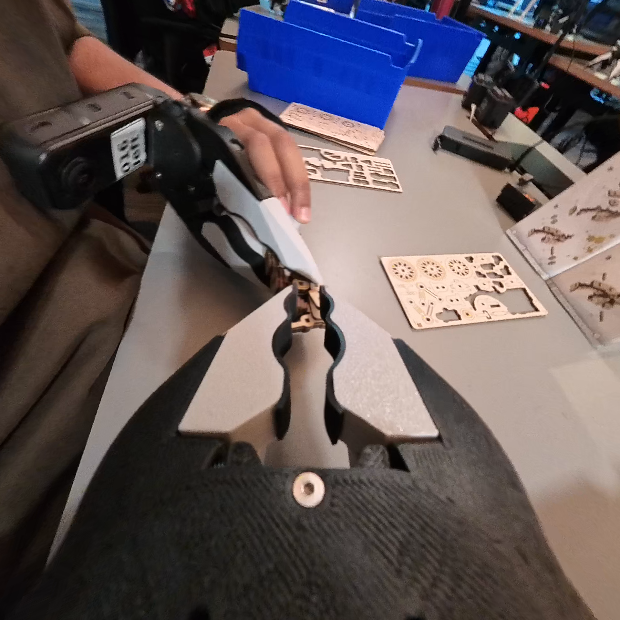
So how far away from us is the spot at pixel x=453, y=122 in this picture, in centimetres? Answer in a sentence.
Its depth is about 58.1 cm.
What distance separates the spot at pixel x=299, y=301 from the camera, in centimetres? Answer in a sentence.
It's roughly 17.7 cm from the lens.
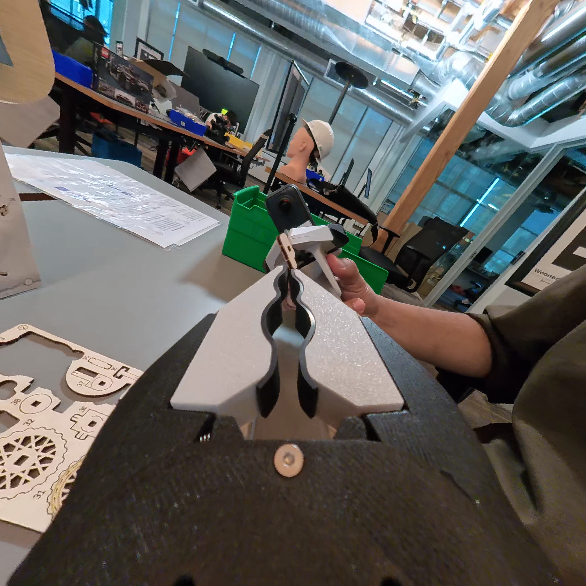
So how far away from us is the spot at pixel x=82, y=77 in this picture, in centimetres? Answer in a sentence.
Its depth is about 163.6 cm.
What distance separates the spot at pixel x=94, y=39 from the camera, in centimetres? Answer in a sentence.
It's roughly 205.4 cm from the lens.
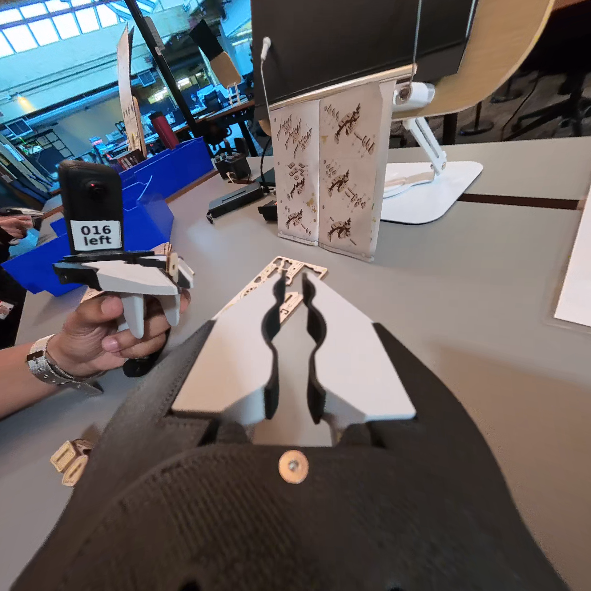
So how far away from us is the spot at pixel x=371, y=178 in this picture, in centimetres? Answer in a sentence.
Its depth is about 24.4 cm.
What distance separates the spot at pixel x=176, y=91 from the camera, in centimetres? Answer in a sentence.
It's roughly 138.8 cm from the lens.
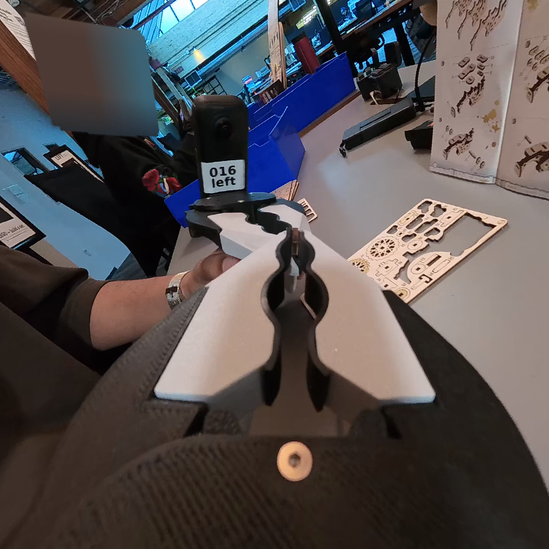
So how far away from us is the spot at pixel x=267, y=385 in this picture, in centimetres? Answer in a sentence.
Its depth is about 7.4 cm.
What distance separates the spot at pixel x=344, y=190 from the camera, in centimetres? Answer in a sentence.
It's roughly 41.9 cm from the lens.
